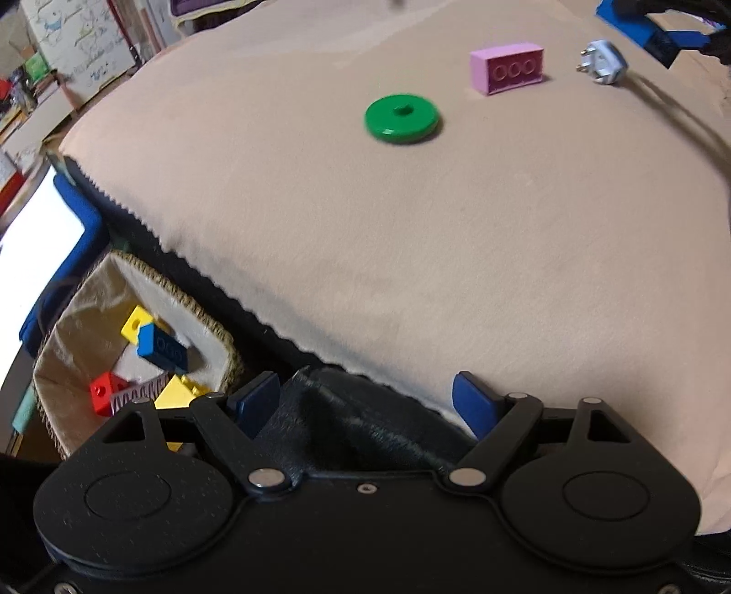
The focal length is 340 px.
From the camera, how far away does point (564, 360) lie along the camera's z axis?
13.6cm

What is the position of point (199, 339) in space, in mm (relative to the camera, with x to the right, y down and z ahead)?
(-139, 34, 255)

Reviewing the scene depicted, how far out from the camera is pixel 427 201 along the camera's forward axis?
0.589 feet

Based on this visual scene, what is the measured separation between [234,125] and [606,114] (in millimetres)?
308

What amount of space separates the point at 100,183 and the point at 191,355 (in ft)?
0.776

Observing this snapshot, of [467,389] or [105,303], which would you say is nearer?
[467,389]

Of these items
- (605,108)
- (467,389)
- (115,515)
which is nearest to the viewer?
(115,515)

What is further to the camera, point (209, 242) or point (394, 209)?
point (209, 242)

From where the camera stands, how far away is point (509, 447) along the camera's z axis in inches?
2.72

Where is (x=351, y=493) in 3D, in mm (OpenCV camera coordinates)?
(-3, 37, 57)

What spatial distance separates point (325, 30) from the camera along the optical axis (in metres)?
0.330

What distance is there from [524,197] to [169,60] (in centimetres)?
64.5

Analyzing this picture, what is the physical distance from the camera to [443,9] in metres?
0.322

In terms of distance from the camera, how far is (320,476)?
0.061m

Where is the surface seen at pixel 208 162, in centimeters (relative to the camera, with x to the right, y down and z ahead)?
(-12.8, -10.8, 23.5)

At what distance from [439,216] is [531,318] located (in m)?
0.071

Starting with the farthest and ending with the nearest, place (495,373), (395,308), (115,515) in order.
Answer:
(395,308)
(495,373)
(115,515)

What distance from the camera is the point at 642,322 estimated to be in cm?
13.4

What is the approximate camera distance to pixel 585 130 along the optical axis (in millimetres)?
187

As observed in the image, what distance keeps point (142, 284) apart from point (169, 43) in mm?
2515

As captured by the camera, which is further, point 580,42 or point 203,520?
point 580,42

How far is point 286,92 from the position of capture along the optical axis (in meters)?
0.253

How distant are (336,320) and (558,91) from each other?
0.251 m
